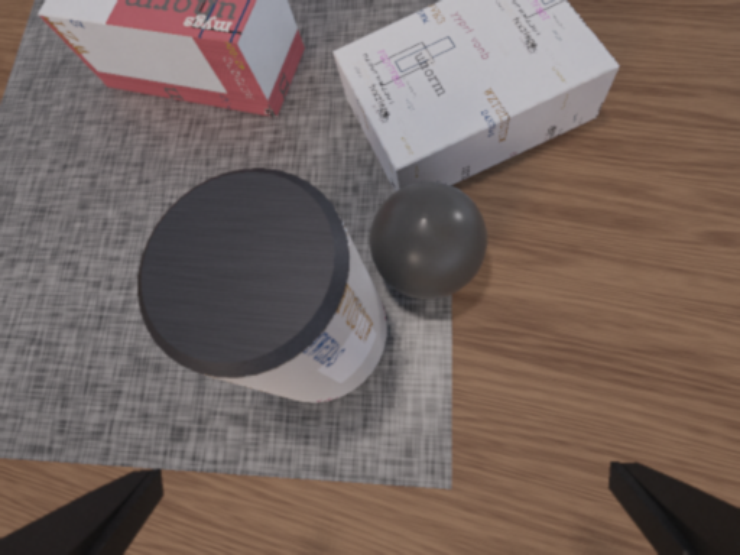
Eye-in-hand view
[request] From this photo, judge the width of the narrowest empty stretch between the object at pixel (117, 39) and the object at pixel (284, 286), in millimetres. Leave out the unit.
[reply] 103
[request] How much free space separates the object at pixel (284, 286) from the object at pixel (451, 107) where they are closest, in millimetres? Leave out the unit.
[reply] 46
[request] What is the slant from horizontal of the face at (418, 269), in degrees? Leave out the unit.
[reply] 50
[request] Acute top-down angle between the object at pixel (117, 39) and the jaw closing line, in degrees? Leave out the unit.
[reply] 18
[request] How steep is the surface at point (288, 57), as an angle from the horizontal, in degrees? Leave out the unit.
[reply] 90
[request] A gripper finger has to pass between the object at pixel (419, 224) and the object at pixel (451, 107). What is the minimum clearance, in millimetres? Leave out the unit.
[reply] 7
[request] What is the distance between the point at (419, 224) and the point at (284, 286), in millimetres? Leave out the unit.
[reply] 80
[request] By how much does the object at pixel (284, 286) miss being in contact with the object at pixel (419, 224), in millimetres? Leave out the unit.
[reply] 5
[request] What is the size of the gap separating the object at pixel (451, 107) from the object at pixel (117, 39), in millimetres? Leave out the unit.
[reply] 40
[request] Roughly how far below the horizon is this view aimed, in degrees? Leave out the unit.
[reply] 70
